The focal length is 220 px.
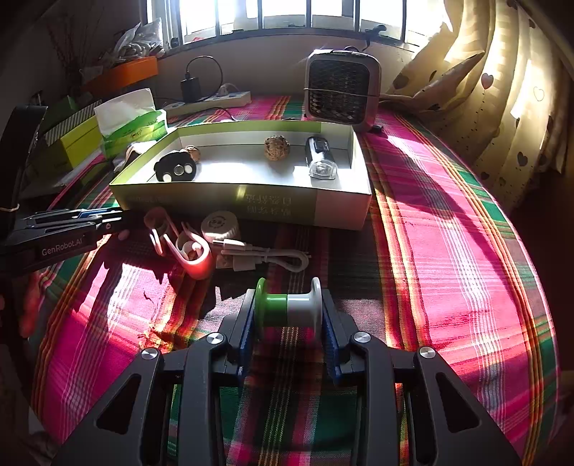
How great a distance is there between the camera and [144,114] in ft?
1.020

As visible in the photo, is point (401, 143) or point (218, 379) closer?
point (218, 379)

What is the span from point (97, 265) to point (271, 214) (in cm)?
16.7

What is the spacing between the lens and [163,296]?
0.130 m

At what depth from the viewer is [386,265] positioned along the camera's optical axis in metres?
0.143

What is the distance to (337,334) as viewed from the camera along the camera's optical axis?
0.080m

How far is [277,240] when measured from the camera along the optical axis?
0.531 feet

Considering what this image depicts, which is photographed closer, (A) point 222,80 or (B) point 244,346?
(B) point 244,346

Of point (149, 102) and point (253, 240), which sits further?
point (149, 102)

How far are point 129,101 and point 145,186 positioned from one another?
29.8 centimetres

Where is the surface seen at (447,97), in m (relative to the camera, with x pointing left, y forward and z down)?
(-0.401, 0.345, -0.354)

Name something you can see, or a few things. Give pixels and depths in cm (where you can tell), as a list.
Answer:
- green-and-white spool (288,304): 10.1 cm
- white cable (265,256)
- box (215,200): 16.1 cm
- white round disc (219,223): 14.9 cm

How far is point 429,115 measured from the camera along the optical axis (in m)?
0.438

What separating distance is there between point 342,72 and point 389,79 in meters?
0.383

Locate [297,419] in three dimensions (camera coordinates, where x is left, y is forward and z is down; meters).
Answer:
(-0.006, 0.082, 0.088)

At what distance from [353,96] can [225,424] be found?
37.0 centimetres

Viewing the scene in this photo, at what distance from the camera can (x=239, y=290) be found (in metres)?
0.134

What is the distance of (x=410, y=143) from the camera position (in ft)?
0.976
